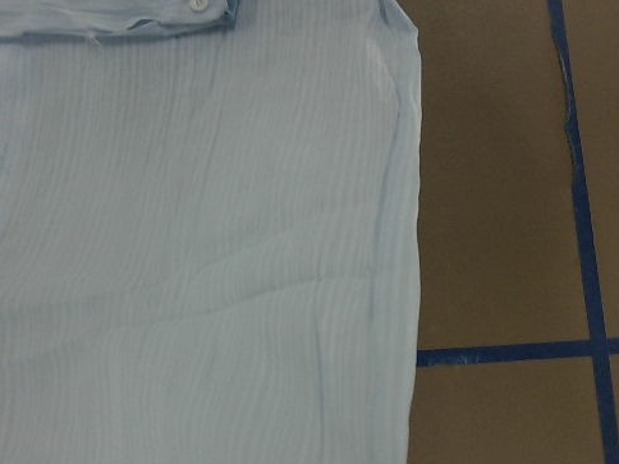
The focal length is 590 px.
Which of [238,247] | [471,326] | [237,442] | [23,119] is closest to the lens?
[237,442]

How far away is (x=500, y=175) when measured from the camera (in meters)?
0.372

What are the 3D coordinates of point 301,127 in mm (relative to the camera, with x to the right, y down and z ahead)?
(-5, -64, 361)

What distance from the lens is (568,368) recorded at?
34.9cm

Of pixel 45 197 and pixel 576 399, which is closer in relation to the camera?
pixel 576 399

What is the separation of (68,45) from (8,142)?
0.073 metres

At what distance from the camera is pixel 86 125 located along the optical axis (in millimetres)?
376

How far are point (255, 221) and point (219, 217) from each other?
0.069 feet

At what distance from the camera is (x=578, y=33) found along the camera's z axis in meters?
0.379

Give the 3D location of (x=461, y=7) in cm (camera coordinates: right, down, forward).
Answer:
(10.2, -15.2, 39.1)

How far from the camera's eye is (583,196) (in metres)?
0.363

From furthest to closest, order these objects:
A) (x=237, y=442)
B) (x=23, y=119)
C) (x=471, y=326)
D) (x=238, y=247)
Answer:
(x=23, y=119) > (x=471, y=326) > (x=238, y=247) > (x=237, y=442)

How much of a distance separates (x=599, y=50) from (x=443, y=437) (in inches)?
10.56

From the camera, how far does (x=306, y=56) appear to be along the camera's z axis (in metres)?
0.378

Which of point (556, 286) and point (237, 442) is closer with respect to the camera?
point (237, 442)

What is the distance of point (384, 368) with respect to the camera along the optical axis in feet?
0.926

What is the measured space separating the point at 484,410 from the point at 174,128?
254 millimetres

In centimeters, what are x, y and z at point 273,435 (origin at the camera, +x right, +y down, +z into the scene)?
(-1.9, 10.6, 31.2)

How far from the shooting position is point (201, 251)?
0.340m

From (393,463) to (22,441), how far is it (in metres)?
0.224

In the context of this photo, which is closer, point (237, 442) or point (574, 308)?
point (237, 442)

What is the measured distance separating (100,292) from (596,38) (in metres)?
0.348

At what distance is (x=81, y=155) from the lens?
37.2 cm
